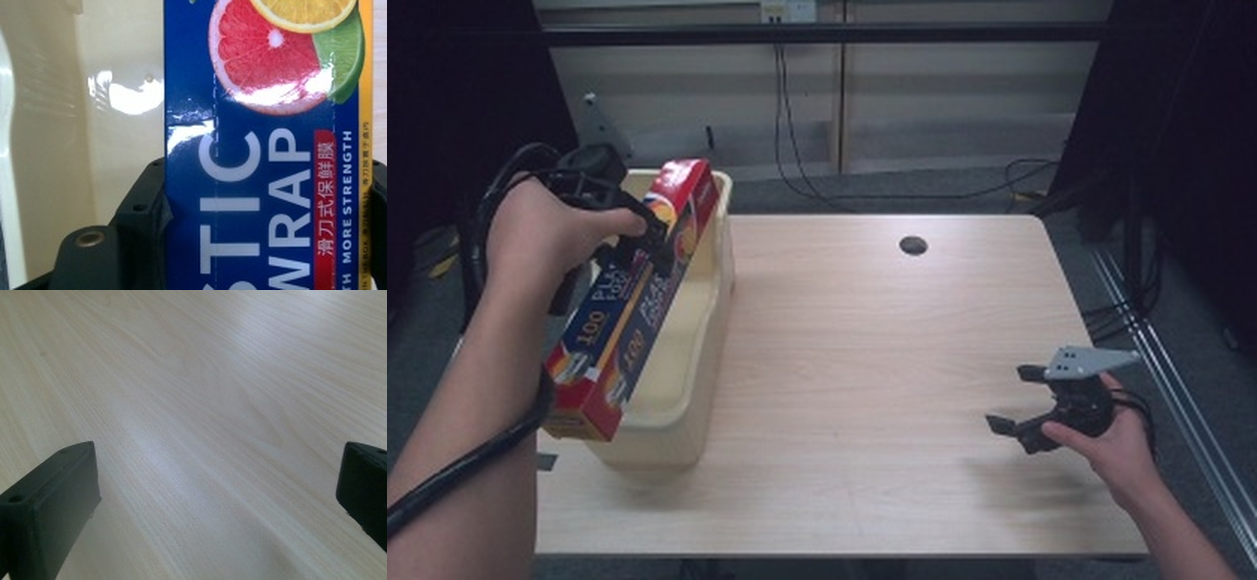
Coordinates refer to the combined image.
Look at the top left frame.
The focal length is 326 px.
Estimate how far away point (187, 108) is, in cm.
8.4
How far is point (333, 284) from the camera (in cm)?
8.5
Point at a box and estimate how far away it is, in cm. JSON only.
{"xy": [265, 175], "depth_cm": 8.5}
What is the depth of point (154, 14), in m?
0.346
